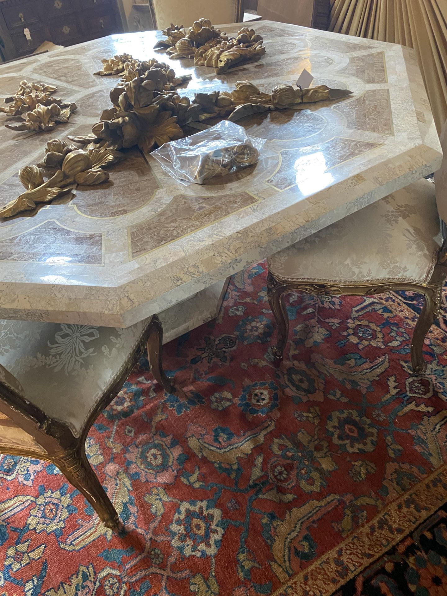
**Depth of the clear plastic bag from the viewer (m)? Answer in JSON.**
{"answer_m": 1.29}

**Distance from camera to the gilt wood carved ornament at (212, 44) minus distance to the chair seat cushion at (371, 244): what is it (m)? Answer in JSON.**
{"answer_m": 0.57}

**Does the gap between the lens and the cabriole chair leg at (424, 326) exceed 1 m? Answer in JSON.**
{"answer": true}

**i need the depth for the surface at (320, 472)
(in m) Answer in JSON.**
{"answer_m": 1.52}

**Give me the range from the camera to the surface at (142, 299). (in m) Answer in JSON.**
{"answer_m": 1.03}

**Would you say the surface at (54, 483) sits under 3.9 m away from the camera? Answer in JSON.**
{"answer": true}

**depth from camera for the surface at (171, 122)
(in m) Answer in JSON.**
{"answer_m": 1.46}

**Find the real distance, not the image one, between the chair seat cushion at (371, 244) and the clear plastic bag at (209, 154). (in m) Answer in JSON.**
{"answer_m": 0.55}

